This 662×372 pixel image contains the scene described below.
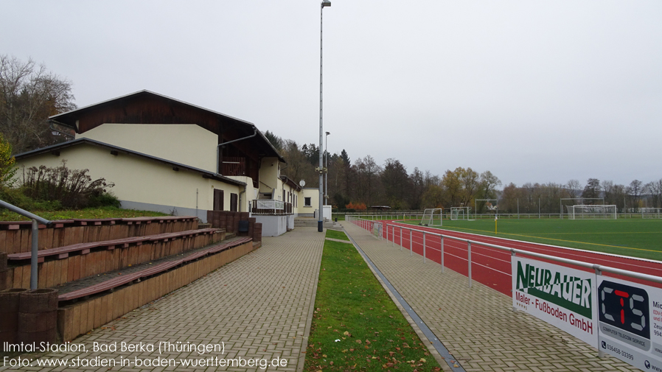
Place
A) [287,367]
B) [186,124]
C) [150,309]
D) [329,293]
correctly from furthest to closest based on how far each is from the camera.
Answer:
[186,124], [329,293], [150,309], [287,367]

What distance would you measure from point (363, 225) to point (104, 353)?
3428cm

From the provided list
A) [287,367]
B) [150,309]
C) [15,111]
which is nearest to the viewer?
[287,367]

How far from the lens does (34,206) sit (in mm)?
9336

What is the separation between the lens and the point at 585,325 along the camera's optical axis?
4531 mm

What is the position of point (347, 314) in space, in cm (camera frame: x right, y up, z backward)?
(29, -222, -658)

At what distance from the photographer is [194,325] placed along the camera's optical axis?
5527 mm

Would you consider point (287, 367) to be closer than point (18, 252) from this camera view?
Yes

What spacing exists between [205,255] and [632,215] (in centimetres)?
8845

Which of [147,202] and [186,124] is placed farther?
[186,124]

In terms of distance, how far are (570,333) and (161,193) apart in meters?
14.1

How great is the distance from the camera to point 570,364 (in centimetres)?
431

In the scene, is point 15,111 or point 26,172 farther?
point 15,111

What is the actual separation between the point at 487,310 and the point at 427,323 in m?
1.41

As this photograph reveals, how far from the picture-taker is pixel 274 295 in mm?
7805

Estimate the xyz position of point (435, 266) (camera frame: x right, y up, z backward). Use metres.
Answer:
(3.32, -2.56, -12.20)

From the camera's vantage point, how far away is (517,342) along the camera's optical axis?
200 inches

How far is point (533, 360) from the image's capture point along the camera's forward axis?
14.6ft

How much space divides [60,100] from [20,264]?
36417 millimetres

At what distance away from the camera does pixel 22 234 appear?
5.93 metres

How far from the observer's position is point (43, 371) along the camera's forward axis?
3.74 m

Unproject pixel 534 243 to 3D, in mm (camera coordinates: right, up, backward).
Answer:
(10695, -3017, -20078)

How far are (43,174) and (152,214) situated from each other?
10.7ft
